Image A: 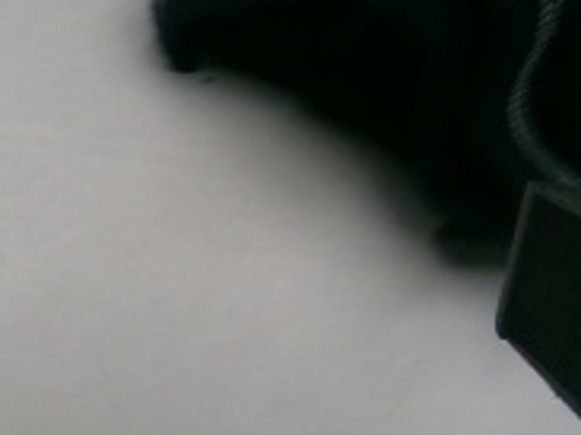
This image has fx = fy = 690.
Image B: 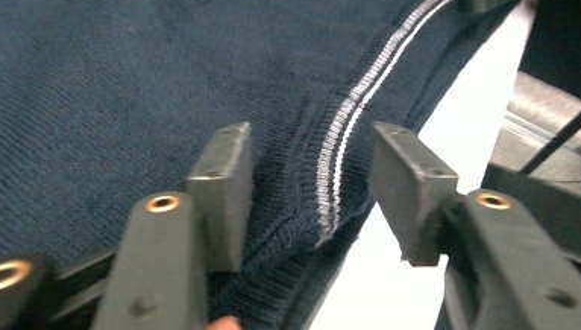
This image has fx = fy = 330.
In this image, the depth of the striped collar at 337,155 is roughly 106 mm.
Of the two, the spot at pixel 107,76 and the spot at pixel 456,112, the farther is the spot at pixel 456,112.
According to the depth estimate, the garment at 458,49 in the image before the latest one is 192 mm from the camera.
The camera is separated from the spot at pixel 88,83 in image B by 121 mm.
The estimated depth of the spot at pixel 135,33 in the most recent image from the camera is 142 mm.
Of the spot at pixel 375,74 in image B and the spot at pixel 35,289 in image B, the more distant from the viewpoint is the spot at pixel 375,74 in image B.
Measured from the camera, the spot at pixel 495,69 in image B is 178 mm away.
